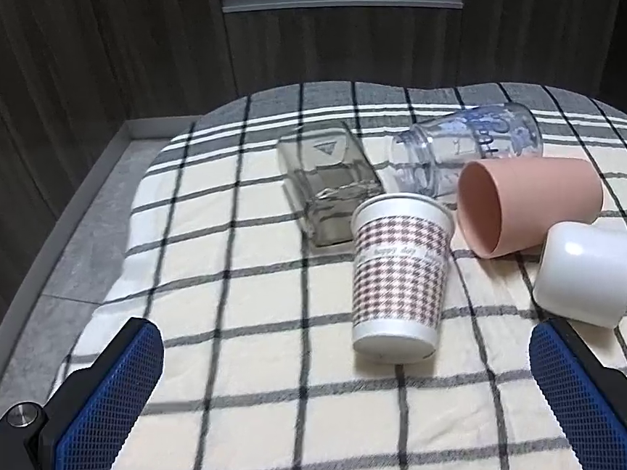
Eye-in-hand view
- Moving the pink cup at (510, 201) toward the white cup at (587, 277): up or down, as seen in the picture?
(A) down
(B) up
- A
- Is the brown-patterned paper cup at (401, 231) under 40 millimetres wide?
(A) No
(B) Yes
- A
- Horizontal position check: is the brown-patterned paper cup at (401, 231) right or left of the white cup at (587, 277) in the image?
(A) left
(B) right
- A
- how far and which way, in camera directions (left/right, up/down, forward/back), is the brown-patterned paper cup at (401, 231) from the pink cup at (510, 201)?
(A) 77 millimetres to the left, 17 millimetres down, 16 millimetres back
(B) 77 millimetres to the right, 17 millimetres down, 16 millimetres back
- A
